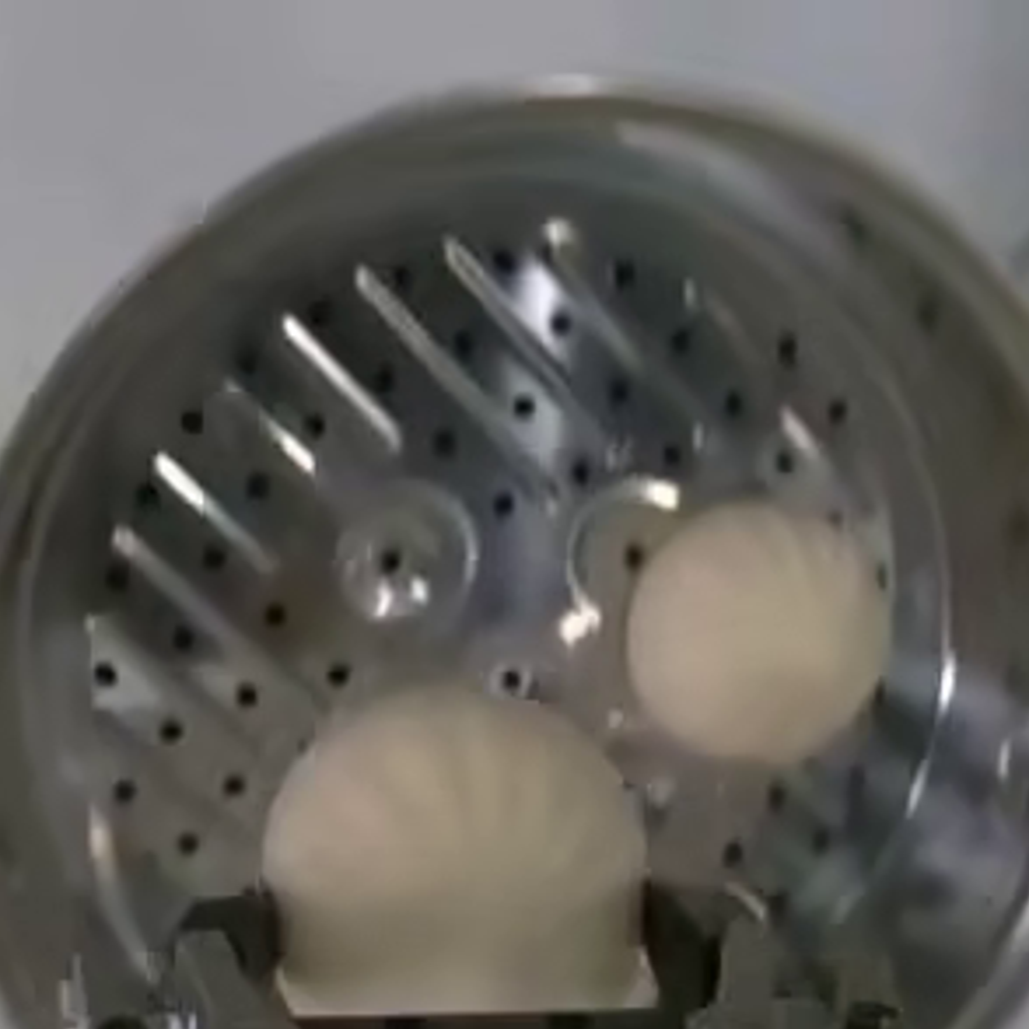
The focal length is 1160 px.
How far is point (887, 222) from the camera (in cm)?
26.5
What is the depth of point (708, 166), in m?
0.29
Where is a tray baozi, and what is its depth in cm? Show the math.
Position in the image: (761, 624)
Edges: (631, 593), (880, 676)
Size in pixels = √((880 - 631)² + (676 - 593)²) = 262 px
Physical size ≈ 7.2 cm
Depth = focal length · physical size / size in pixels = 1160 · 7.2 / 262 = 31.9 cm
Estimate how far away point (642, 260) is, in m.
0.32
